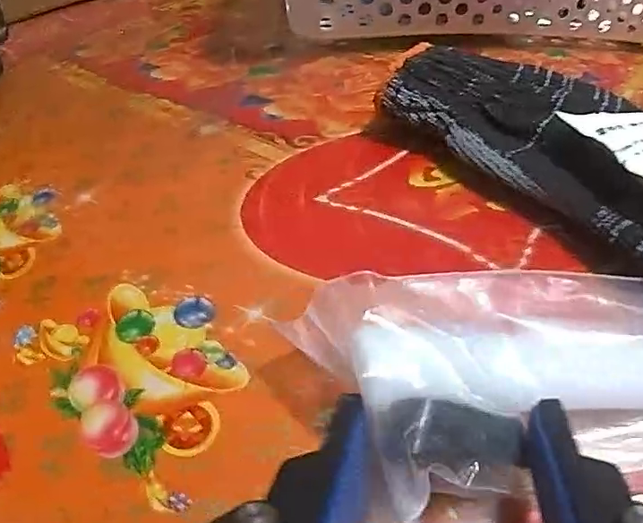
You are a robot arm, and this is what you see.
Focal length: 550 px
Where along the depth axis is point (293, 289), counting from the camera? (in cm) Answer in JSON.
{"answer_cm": 17.5}
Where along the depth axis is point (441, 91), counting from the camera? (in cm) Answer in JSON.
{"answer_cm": 22.1}
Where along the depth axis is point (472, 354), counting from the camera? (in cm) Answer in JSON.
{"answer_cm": 11.8}
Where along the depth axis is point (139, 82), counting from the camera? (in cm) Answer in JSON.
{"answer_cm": 30.7}
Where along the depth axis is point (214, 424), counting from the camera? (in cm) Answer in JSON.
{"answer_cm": 14.1}
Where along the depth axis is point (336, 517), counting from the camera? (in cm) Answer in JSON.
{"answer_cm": 8.3}
